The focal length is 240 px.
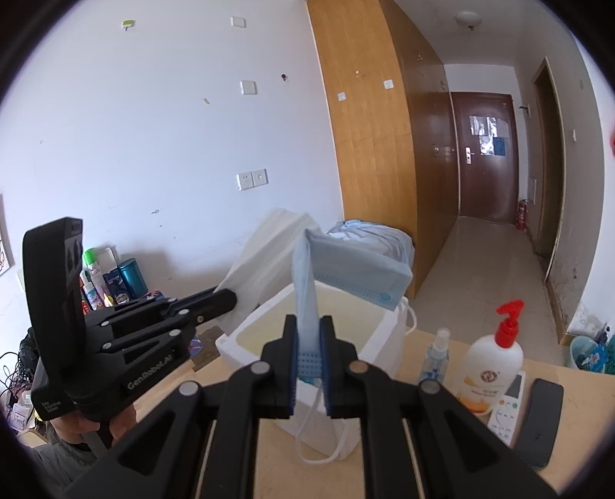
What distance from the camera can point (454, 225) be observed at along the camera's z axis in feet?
9.557

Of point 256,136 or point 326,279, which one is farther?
point 256,136

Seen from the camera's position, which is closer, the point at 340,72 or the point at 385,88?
the point at 385,88

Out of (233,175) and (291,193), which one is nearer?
(233,175)

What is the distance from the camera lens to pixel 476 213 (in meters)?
3.009

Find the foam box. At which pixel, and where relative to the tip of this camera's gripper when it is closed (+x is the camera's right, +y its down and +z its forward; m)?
(381,338), offset (0.073, 0.042, 0.094)

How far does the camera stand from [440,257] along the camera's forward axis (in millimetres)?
2152

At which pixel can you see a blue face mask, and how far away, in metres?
(346, 273), 0.160 metres

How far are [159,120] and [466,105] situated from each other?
12.591 feet

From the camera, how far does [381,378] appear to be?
2.83 inches

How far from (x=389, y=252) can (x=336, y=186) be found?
0.647 m

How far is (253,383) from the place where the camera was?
0.071 meters

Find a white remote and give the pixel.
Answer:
(507, 407)

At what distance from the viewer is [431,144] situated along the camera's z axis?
154.6 centimetres

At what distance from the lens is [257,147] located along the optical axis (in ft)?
3.694

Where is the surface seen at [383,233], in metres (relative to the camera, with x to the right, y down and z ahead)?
(0.492, -0.182, 1.487)

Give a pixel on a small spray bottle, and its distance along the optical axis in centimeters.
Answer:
(436, 357), 25.7 centimeters

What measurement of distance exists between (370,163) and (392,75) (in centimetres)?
64.3

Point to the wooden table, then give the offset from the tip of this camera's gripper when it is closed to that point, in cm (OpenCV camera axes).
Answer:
(453, 367), offset (25.0, 14.7, 19.0)

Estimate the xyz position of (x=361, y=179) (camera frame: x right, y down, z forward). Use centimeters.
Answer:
(37.4, -57.7, 156.2)

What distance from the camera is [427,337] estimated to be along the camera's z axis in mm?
401

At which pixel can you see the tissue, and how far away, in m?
[265,253], 0.187 m

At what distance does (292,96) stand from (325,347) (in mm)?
1534
